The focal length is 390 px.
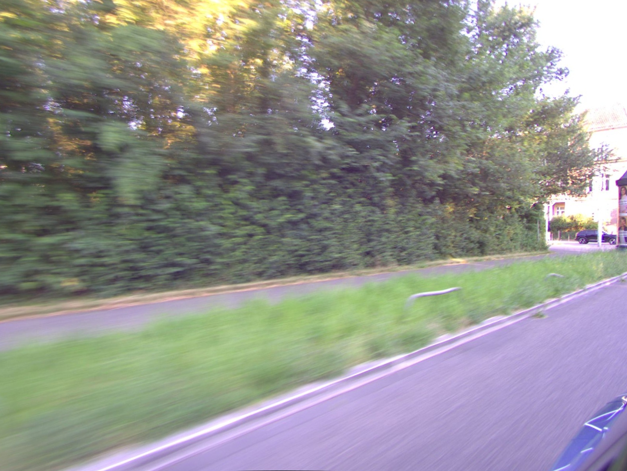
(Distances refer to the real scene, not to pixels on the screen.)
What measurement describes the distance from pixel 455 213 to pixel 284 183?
1036cm

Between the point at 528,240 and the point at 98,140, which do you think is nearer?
the point at 98,140

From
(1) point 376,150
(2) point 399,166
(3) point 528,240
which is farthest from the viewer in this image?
(3) point 528,240

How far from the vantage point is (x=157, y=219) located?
7.68m

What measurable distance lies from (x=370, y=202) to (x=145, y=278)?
24.7 ft

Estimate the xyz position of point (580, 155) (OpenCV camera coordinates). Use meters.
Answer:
(15.24, -4.41, 23.46)

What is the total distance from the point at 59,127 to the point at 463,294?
761 centimetres

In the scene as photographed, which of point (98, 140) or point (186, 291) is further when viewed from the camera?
point (186, 291)

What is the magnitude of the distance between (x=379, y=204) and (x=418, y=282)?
534cm

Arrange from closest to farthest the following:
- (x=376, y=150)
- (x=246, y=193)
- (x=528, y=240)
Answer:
(x=246, y=193), (x=376, y=150), (x=528, y=240)

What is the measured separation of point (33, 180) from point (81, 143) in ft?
3.44

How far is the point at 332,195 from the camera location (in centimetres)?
1143

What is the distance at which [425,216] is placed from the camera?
1440cm

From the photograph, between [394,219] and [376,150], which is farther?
[394,219]

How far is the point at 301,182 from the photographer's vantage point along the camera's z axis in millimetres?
9823

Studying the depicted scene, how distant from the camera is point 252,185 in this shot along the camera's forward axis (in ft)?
30.1

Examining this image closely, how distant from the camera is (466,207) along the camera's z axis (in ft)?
59.5

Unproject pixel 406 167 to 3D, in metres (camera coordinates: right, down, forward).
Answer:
(3.21, -2.25, 13.69)

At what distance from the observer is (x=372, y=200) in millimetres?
12689

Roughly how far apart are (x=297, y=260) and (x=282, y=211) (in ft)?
4.72

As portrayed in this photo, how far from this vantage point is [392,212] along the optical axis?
13.3m

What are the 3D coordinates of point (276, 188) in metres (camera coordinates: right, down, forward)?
(-0.94, -1.14, 9.79)

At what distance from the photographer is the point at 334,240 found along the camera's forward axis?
10.7m
